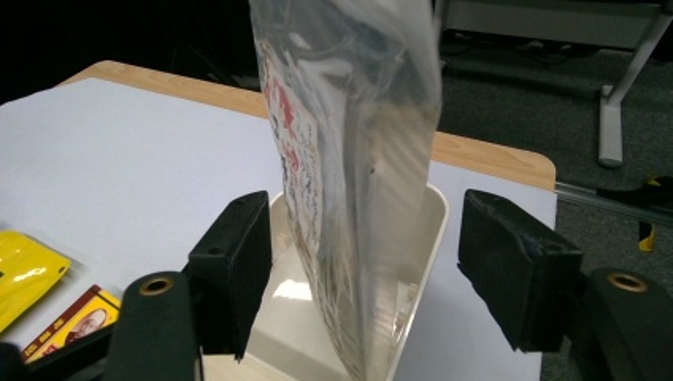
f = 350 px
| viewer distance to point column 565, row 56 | 1754 mm |
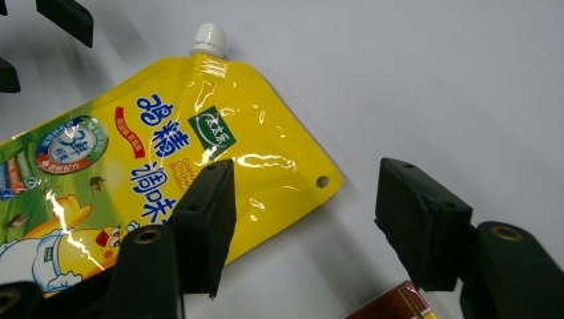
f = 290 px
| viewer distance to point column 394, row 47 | 183 mm |
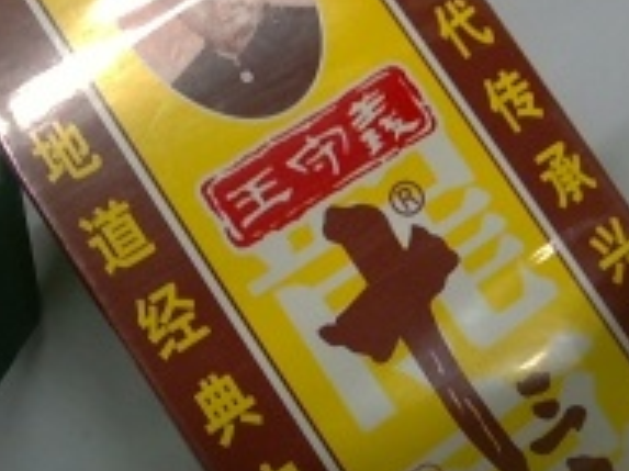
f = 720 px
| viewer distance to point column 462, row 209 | 83 mm |
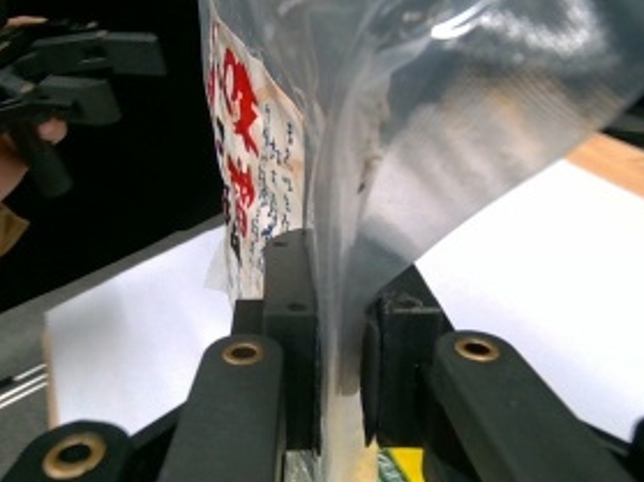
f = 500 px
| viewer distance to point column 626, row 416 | 310 mm |
